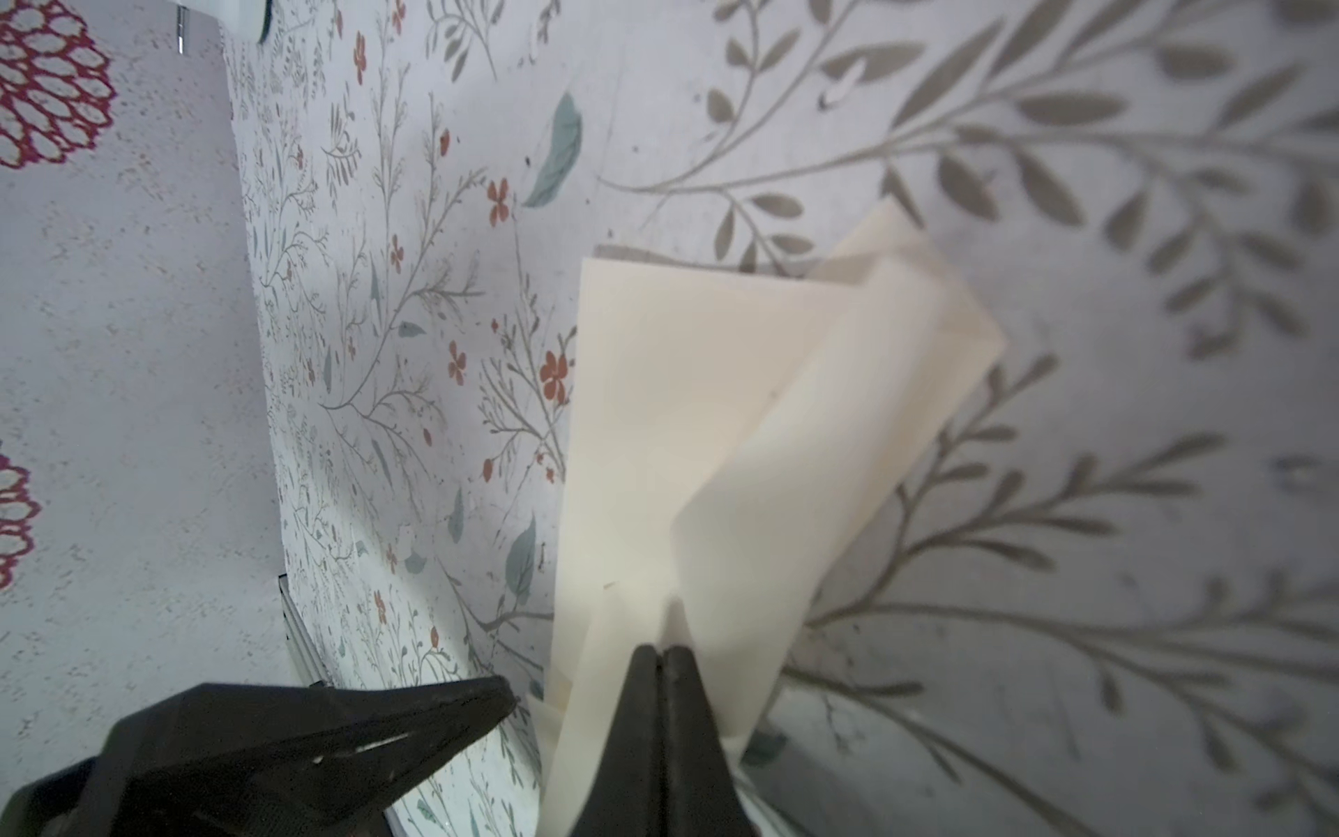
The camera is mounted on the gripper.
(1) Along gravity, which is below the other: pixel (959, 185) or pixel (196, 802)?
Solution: pixel (959, 185)
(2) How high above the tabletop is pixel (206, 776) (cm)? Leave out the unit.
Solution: 7.1
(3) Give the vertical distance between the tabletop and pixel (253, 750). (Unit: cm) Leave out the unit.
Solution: 6.3
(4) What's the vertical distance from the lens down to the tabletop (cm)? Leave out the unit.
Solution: 6.7
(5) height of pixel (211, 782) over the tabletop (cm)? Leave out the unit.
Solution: 7.0
